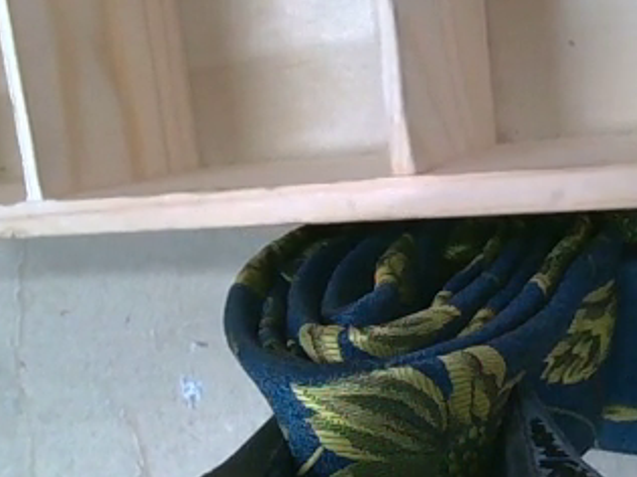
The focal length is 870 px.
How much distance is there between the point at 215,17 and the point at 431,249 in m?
0.09

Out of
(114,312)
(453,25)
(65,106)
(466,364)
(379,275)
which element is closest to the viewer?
(466,364)

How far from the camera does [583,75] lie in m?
0.17

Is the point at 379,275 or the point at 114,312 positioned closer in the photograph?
the point at 379,275

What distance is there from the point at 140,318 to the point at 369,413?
139 millimetres

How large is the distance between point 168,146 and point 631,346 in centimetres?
11.3

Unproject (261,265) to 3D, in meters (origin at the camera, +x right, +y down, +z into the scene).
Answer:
(-0.009, 0.005, 0.148)

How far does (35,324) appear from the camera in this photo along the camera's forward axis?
10.18 inches

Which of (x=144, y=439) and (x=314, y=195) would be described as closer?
(x=314, y=195)

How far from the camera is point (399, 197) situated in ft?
0.45

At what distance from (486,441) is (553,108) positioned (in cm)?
8.4

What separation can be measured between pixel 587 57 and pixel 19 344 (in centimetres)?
17.9

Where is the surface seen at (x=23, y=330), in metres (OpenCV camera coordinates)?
(-0.082, 0.026, 0.261)

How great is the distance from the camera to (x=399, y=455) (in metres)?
0.11

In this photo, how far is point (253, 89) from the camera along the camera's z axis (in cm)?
20.9

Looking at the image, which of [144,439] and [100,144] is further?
[144,439]

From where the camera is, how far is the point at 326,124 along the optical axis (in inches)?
7.95

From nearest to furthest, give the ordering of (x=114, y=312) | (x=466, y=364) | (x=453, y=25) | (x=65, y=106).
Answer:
(x=466, y=364) → (x=453, y=25) → (x=65, y=106) → (x=114, y=312)

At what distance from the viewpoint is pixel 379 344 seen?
12.0cm

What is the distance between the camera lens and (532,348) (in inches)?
4.88

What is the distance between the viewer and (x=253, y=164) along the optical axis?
0.21 m

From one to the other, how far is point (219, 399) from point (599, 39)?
0.434 ft

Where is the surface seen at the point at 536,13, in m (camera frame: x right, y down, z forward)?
(0.045, -0.046, 0.174)
